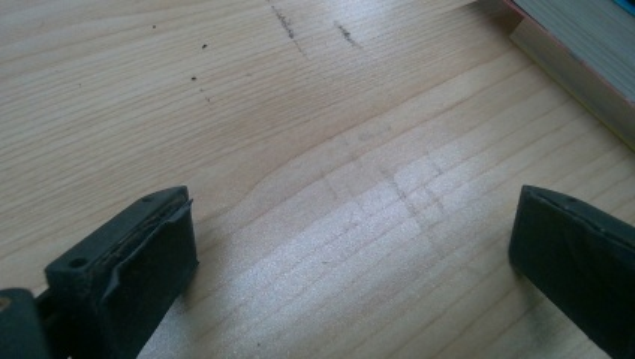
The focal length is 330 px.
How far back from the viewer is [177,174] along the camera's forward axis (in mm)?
110

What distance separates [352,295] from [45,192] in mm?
106

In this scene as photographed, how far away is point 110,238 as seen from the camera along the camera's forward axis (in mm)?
61

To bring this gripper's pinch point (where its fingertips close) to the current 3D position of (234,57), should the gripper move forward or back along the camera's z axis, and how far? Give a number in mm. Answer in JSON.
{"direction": "forward", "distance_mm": 19}

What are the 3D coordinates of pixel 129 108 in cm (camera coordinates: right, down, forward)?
(-7.1, -2.7, 12.2)

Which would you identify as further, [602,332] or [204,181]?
[204,181]

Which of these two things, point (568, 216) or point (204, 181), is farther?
point (204, 181)

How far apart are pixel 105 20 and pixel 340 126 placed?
4.68 inches

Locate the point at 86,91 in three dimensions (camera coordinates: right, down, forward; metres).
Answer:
(-0.091, -0.034, 0.126)

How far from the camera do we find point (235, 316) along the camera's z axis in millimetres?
90

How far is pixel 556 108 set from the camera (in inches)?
4.75

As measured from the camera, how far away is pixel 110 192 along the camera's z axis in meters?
0.11

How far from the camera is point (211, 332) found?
0.290ft

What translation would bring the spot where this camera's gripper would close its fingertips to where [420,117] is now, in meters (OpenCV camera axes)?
(0.028, -0.030, 0.005)

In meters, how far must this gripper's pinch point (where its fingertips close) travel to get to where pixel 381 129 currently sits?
0.03

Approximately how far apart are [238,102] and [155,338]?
8.2 centimetres

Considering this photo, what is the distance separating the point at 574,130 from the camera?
0.12m

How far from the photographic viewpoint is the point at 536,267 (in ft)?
0.25

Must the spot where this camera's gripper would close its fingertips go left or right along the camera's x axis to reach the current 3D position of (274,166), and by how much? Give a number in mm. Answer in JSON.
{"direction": "left", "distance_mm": 24}

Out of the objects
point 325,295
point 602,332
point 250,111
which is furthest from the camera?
point 250,111

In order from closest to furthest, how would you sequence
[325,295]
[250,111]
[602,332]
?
[602,332] < [325,295] < [250,111]

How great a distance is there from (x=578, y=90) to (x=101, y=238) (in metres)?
0.16

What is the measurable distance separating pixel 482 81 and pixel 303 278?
10.1 cm

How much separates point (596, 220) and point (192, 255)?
9.2 centimetres

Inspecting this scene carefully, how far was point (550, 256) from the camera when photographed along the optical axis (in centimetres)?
7.3

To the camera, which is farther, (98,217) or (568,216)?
(98,217)

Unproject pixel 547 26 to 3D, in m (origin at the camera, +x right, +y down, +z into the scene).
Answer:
(0.084, -0.056, 0.118)
